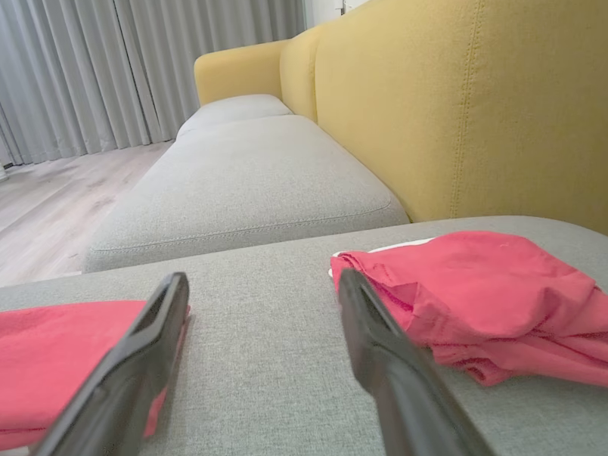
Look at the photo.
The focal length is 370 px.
camera-to-spot at pixel <13, 159> distance - 332.5 centimetres
camera-to-spot at pixel <264, 296> distance - 31.5 centimetres
camera-to-spot at pixel <110, 360> distance - 7.4 centimetres
